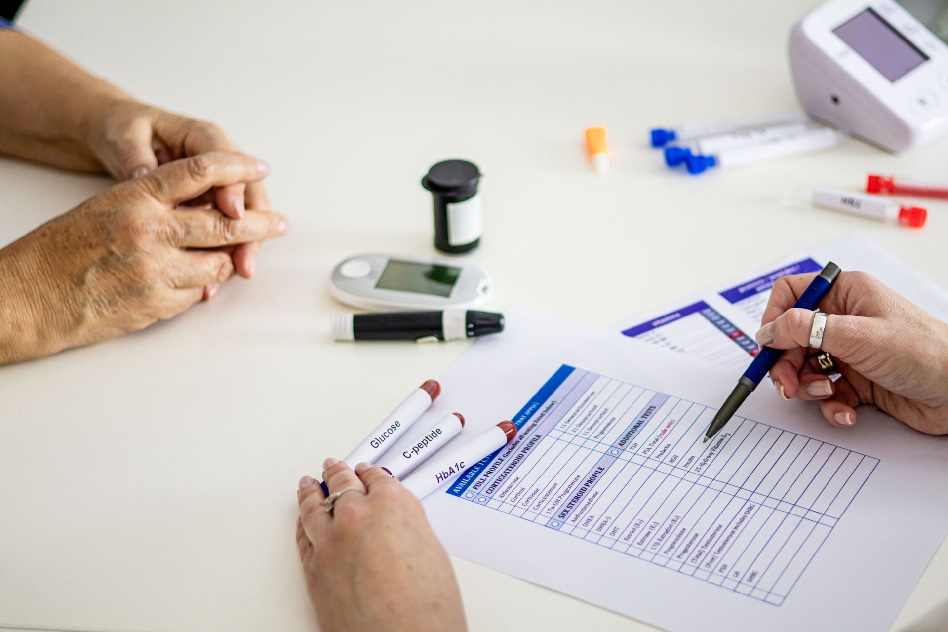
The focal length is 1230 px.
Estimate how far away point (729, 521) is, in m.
0.609
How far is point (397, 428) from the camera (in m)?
0.651
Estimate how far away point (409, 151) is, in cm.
85.8
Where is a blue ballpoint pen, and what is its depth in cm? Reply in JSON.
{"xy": [770, 352], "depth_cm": 66.0}
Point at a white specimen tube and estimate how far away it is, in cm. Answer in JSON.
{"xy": [723, 127], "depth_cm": 86.2}
